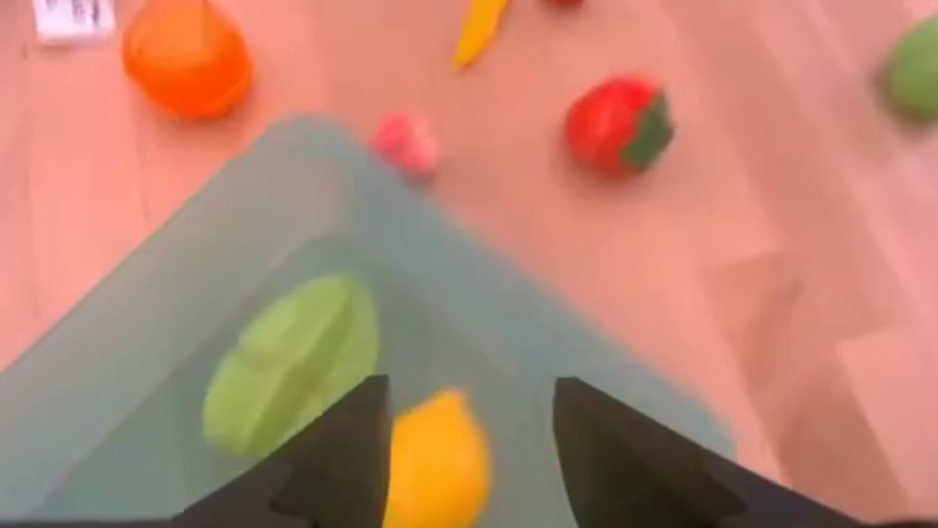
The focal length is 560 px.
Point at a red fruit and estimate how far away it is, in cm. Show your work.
Pixel: (618, 132)
Opposite edges: (565, 127), (672, 127)
Size in pixels = 672 − 565 = 107 px
Actual size ≈ 4.6 cm
Distance = focal length × actual size / size in pixels = 560 × 4.6 / 107 = 24.1 cm
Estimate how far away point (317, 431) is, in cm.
7.6
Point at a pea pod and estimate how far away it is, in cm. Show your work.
Pixel: (303, 355)
Opposite edges: (204, 430), (371, 300)
Size in pixels = √((371 − 204)² + (430 − 300)²) = 212 px
Actual size ≈ 7.3 cm
Distance = focal length × actual size / size in pixels = 560 × 7.3 / 212 = 19.3 cm
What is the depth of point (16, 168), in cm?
24.9
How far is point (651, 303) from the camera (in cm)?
24.7
